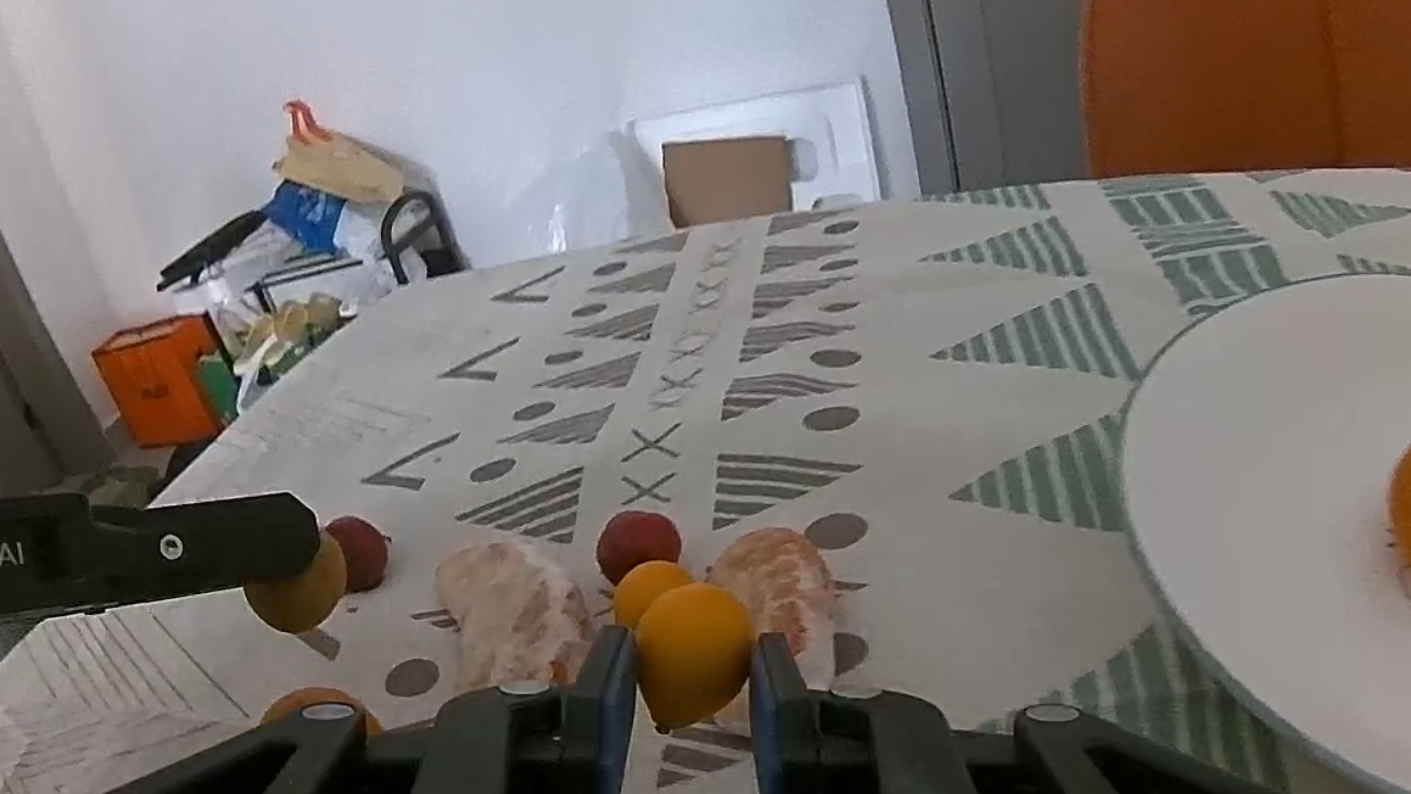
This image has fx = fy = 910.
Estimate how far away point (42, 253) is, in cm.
211.9
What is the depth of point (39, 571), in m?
0.12
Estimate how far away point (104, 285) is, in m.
2.25
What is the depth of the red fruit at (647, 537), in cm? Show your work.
Actual span ≈ 2.5 cm
Opposite edges: (597, 557), (675, 527)
Span in pixels = √((675 − 597)² + (557 − 527)²) = 84 px
Depth = focal length × actual span / span in pixels = 910 × 2.5 / 84 = 27.1 cm
